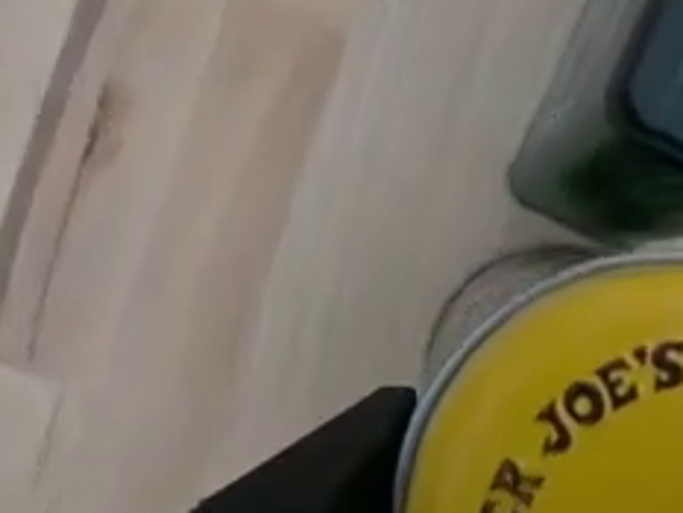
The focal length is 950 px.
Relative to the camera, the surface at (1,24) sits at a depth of 33.9 cm.
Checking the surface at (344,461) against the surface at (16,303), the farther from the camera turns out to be the surface at (16,303).
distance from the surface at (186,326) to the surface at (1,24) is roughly 11.3 cm
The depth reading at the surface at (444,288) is 18.5 cm.
